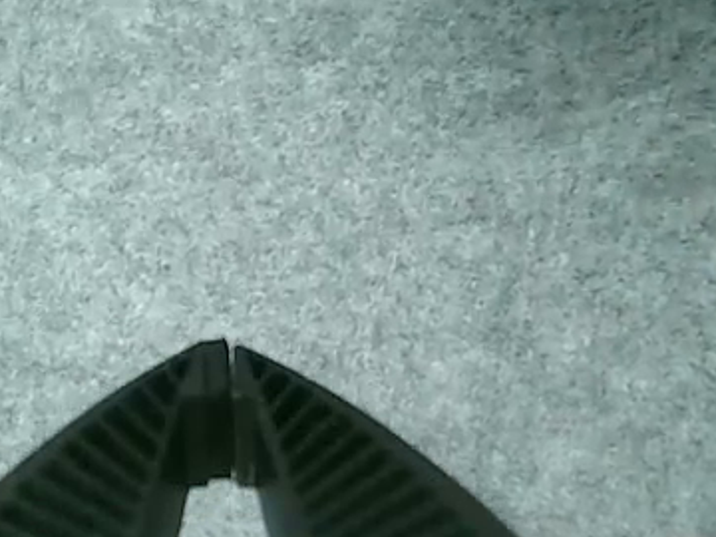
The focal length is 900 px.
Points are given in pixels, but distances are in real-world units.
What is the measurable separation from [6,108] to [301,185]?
0.084 m

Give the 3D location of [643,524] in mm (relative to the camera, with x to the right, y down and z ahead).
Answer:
(75, 67, 249)

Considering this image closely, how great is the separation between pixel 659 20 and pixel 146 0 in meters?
0.127

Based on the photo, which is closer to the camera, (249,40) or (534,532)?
(249,40)

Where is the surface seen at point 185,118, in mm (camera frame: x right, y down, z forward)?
(-46, -40, 234)

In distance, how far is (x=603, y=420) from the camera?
0.245 meters

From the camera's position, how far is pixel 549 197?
0.231 meters

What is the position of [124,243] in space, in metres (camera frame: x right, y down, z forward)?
(-0.065, -0.007, 0.245)

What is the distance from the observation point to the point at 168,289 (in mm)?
248

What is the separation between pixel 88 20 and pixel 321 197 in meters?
0.078

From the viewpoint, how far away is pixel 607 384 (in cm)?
24.2

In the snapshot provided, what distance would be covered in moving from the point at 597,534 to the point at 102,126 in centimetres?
17.2

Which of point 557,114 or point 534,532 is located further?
point 534,532

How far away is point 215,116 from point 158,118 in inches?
0.63

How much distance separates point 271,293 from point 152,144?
52 millimetres

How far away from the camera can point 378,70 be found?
0.226 m

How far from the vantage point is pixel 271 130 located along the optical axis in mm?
233

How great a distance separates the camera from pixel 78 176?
9.50 inches

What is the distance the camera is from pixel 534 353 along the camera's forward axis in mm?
243

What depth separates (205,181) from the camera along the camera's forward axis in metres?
0.238
